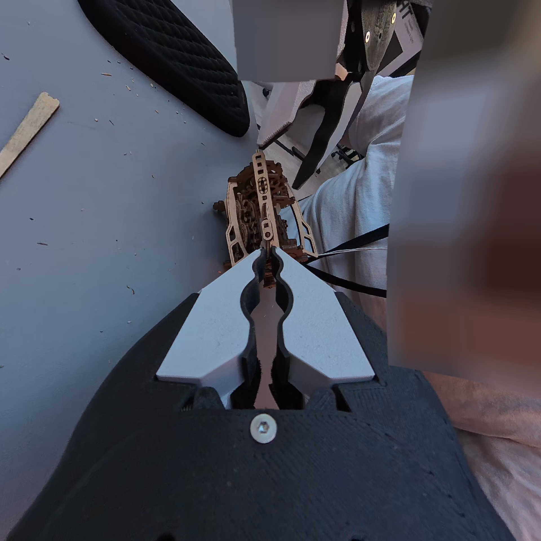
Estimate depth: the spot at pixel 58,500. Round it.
around 4cm
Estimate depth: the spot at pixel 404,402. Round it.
around 6cm
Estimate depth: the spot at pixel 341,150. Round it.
around 337cm
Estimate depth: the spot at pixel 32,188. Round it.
around 12cm
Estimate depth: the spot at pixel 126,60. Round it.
around 20cm
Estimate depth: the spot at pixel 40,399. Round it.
around 10cm
